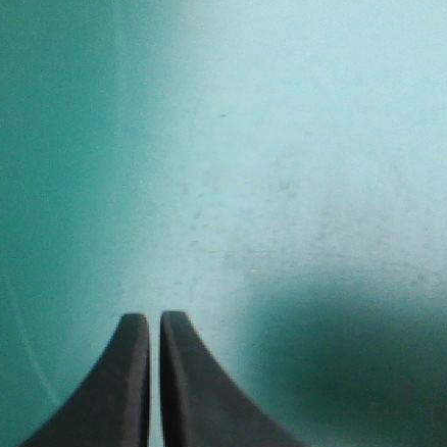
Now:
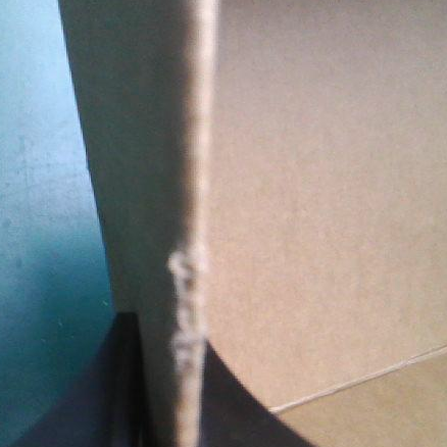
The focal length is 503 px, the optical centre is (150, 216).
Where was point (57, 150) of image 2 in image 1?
[359, 250]
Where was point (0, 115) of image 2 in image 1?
[314, 209]
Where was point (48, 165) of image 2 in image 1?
[349, 262]
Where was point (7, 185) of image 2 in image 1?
[312, 272]
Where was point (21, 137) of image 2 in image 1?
[329, 232]
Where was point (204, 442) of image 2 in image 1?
on the gripper
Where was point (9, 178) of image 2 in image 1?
[315, 266]
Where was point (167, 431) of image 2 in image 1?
on the gripper
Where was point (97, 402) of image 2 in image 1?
on the gripper
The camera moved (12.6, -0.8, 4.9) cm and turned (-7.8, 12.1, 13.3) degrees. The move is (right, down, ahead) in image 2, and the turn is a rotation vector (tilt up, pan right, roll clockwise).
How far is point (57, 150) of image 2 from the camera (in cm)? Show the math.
In image 1: (359, 250)
Lens distortion: small
Corrected for the turn = (359, 250) rotated by (7.8, -12.1, -13.3) degrees = (239, 147)
Parallax in x = 239 - 57 = 182 px
Pixels from centre = 239 - 150 = 89 px
Depth = (focal length * move right - pixels from centre * move ahead) / parallax = (503 * 12.6 - 89 * 4.9) / 182 = (6337.8 - 436.1) / 182 = 5901.7 / 182 = 32.4 cm
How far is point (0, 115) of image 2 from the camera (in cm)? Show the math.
In image 1: (314, 209)
Lens distortion: small
Corrected for the turn = (314, 209) rotated by (7.8, -12.1, -13.3) degrees = (191, 117)
Parallax in x = 191 - 0 = 191 px
Pixels from centre = 191 - 150 = 41 px
Depth = (focal length * move right - pixels from centre * move ahead) / parallax = (503 * 12.6 - 41 * 4.9) / 191 = (6337.8 - 200.9) / 191 = 6136.9 / 191 = 32.1 cm
